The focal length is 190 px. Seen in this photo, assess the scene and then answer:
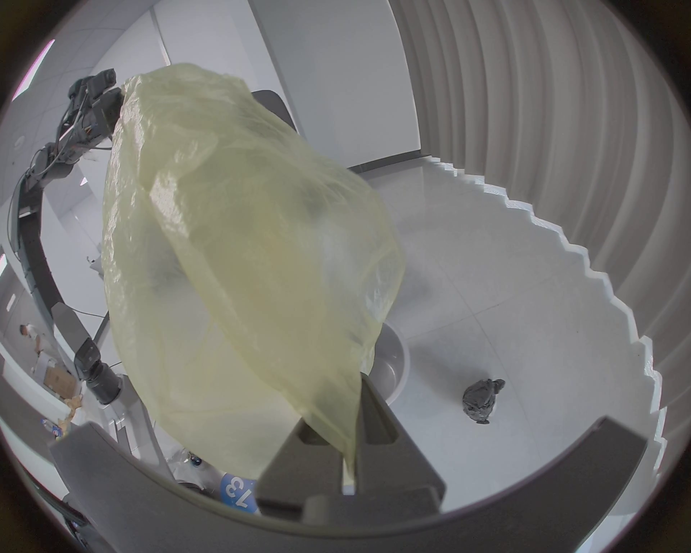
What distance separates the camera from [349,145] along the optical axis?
1612 mm

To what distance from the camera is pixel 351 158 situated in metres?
1.708

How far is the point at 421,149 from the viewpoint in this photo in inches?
66.57

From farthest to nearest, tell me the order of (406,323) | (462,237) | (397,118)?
(397,118), (462,237), (406,323)

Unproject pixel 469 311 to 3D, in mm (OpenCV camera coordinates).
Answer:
(437, 121, 575)

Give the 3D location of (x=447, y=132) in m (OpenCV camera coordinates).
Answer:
(0.857, -1.215, 1.203)

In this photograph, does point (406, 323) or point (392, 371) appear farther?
point (406, 323)

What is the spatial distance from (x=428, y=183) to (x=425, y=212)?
465mm

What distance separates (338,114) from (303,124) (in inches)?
13.54

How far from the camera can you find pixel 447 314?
1.958 ft

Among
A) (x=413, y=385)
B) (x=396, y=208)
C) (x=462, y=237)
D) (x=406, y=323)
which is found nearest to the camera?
(x=413, y=385)

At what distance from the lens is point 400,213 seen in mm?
1102

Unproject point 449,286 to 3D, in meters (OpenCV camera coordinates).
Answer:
(0.406, 0.035, 0.669)

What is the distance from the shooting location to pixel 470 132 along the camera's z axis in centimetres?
94.6

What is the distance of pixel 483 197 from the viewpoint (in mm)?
1005

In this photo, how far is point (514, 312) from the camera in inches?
20.09

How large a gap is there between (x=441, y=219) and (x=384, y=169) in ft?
3.681

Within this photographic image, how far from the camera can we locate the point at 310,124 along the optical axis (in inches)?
56.05

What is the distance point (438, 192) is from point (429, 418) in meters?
1.308

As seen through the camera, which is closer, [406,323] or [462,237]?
[406,323]

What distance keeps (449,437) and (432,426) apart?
0.058 metres

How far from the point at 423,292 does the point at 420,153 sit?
183.2 cm

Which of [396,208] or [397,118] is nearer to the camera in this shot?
[396,208]
